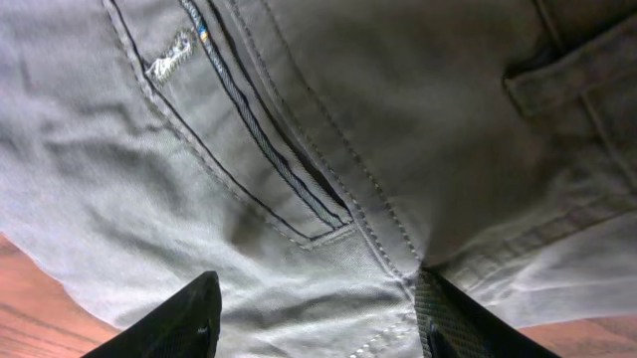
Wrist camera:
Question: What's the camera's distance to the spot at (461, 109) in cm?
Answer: 8.8

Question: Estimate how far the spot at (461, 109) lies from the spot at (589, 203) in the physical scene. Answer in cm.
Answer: 4.7

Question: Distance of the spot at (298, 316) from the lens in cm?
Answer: 13.7

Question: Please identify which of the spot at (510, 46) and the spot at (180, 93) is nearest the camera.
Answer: spot at (510, 46)

